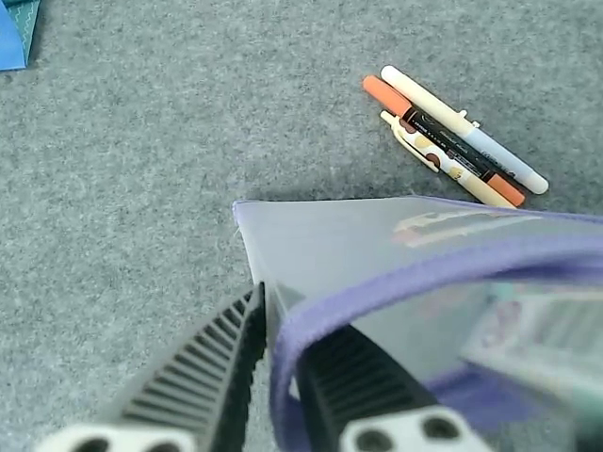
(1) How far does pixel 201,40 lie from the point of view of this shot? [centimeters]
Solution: 34.0cm
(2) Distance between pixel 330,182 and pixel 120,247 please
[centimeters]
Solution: 16.0cm
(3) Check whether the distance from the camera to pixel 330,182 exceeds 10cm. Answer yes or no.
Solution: yes
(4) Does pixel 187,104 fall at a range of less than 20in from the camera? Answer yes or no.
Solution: yes
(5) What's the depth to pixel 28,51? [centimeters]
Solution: 34.6cm
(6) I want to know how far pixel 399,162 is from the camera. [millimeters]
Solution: 304mm
